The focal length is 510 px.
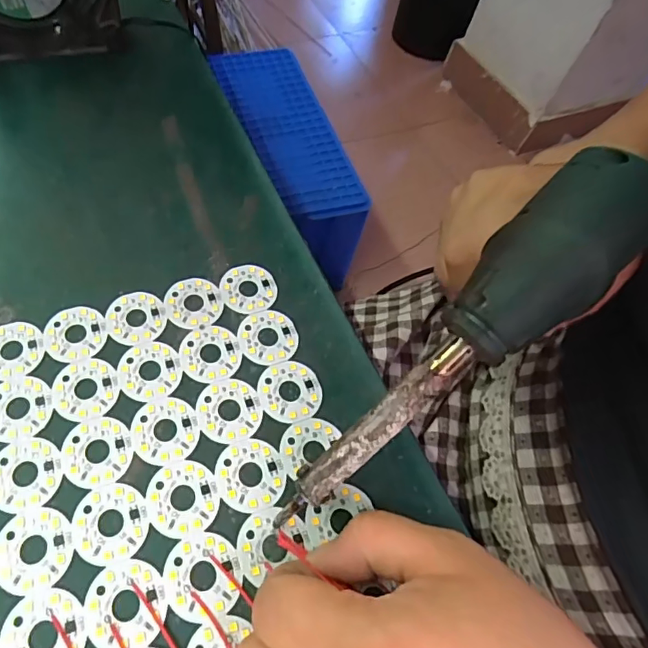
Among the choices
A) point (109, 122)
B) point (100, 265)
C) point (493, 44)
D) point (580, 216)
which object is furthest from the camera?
point (493, 44)

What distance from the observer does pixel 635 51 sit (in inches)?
53.92

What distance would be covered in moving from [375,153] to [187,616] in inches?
57.76

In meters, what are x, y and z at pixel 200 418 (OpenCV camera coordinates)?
(-0.059, 0.043, 0.235)

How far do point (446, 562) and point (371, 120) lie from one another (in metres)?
1.590

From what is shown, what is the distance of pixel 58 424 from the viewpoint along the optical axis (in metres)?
0.220

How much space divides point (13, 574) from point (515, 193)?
26.5 centimetres

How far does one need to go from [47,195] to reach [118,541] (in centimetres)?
20.2

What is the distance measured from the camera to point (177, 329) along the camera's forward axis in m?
0.254

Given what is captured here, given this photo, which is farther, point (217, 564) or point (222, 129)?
point (222, 129)

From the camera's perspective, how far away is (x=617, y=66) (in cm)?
139.4

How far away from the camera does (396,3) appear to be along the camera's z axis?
173.2 centimetres

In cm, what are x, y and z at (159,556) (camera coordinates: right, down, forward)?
(-6.8, 9.4, 20.5)

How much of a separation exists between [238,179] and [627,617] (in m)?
0.305

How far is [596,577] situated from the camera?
286 mm

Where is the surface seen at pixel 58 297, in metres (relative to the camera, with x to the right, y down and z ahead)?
(-0.141, -0.014, 0.249)

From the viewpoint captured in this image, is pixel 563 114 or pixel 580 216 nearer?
pixel 580 216

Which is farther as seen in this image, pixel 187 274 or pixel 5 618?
pixel 187 274

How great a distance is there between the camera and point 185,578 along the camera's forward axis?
8.03 inches

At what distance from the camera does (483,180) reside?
254 millimetres

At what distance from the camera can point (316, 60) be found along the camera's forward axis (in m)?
1.733

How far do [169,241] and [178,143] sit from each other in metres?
0.082

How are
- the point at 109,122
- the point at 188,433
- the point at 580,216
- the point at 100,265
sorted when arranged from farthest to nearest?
the point at 109,122 → the point at 100,265 → the point at 188,433 → the point at 580,216
